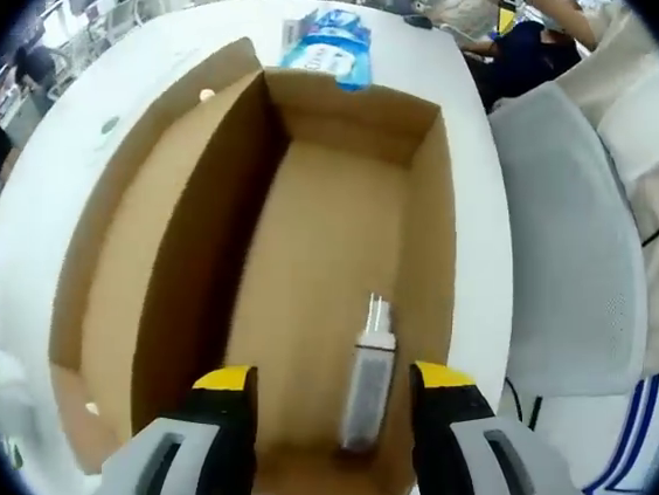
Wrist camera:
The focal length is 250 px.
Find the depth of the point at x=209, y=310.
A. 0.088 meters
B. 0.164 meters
B
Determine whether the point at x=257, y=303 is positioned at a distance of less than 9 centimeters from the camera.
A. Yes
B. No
B
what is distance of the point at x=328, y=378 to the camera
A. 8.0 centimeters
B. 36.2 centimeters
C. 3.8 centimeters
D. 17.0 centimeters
D
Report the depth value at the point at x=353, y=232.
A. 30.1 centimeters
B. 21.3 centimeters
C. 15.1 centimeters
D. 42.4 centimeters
B
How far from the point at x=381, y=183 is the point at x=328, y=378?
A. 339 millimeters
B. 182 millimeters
B
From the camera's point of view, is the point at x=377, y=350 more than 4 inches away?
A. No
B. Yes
B
